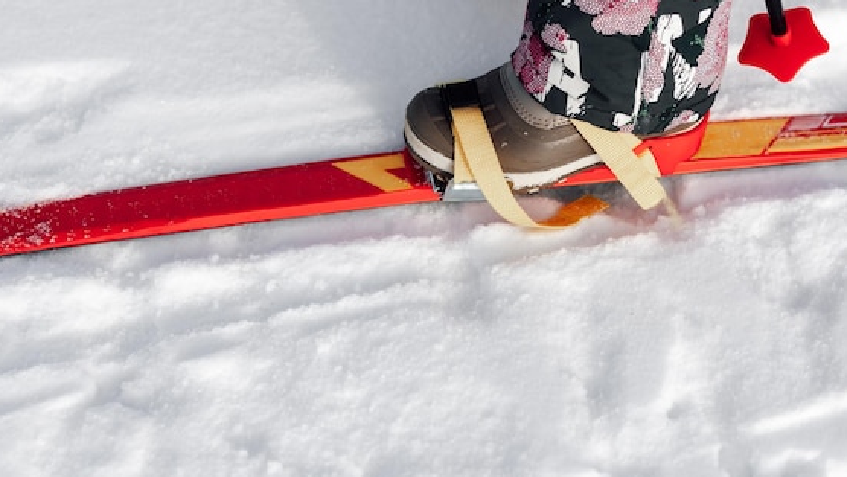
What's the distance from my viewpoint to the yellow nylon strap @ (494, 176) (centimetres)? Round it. 101 centimetres, roughly.
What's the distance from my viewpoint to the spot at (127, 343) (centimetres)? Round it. 99 centimetres, roughly.
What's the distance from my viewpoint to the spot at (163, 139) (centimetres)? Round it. 107 centimetres, roughly.
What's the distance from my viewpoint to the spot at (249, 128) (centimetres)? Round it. 108 centimetres, roughly.
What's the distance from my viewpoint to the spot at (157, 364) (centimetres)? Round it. 98 centimetres, roughly.
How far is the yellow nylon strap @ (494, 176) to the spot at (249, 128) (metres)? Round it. Somewhere around 0.19 metres.
